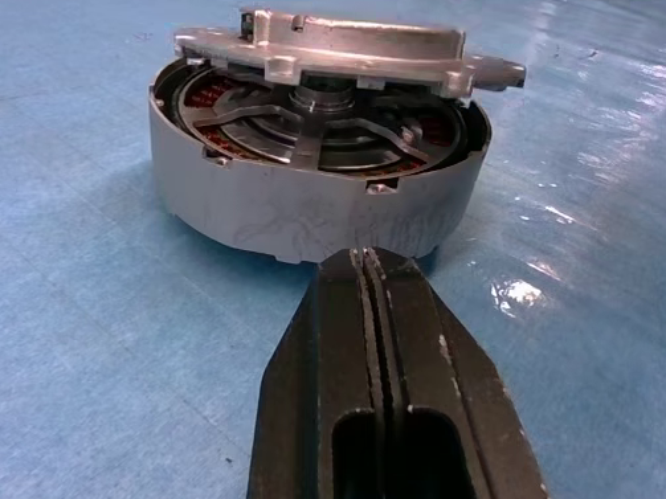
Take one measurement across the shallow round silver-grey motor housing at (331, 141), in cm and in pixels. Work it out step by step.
True size ≈ 8.5 cm
Endpoints: (152, 122), (482, 157)
Size in the image = √((482 − 152)² + (157 − 122)²) = 332 px
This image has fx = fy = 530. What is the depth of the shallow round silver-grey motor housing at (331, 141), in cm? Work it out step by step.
Distance = focal length × true size ÷ size in the image = 530 × 8.5 ÷ 332 = 13.6 cm
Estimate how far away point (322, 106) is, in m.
0.135
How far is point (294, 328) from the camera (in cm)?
7.7
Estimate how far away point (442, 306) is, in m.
0.076
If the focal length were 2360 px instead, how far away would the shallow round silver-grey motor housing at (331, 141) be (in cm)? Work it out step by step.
Distance = focal length × true size ÷ size in the image = 2360 × 8.5 ÷ 332 = 60.4 cm
